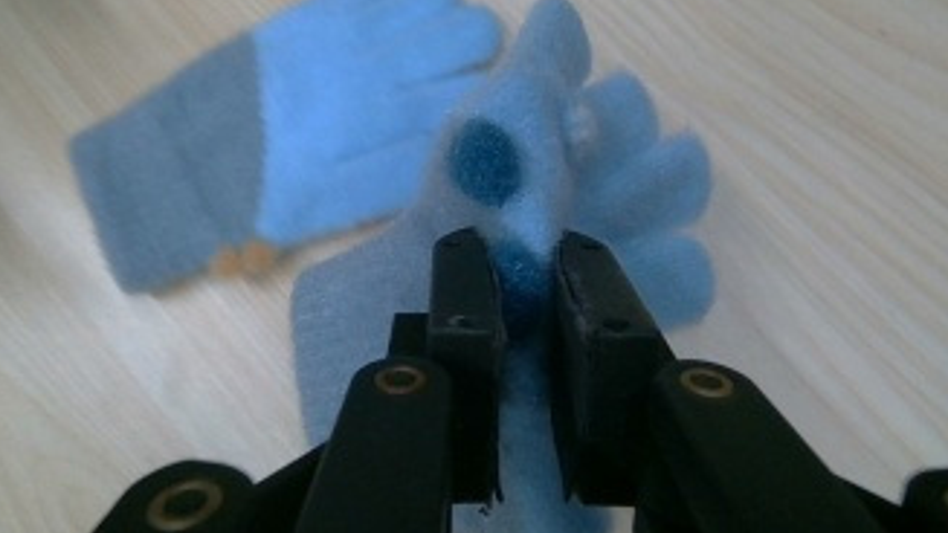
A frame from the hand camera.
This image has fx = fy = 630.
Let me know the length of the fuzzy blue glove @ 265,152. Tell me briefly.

Somewhere around 13.7 centimeters.

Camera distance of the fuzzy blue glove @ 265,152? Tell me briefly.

About 18.9 centimeters from the camera.

